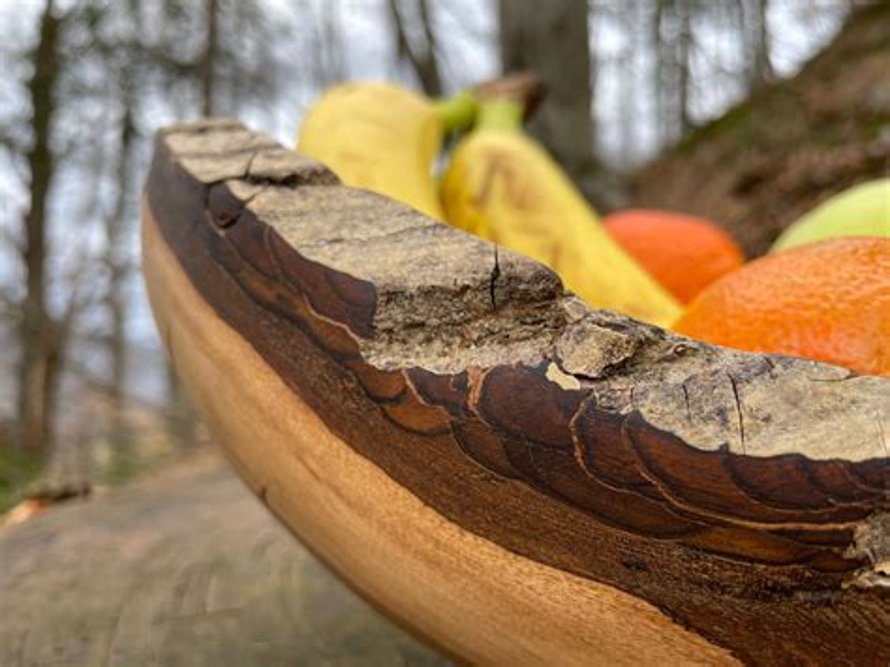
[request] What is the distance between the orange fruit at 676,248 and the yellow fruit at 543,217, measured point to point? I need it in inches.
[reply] Roughly 4 in.
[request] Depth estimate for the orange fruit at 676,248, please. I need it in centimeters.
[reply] That's 58 cm.
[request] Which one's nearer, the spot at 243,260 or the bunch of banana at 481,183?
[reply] Closer: the spot at 243,260
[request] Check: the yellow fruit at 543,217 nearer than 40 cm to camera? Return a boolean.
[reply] false
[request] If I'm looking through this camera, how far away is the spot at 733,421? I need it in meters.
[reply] I'd estimate 0.31 m.
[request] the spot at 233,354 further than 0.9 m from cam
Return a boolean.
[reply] false
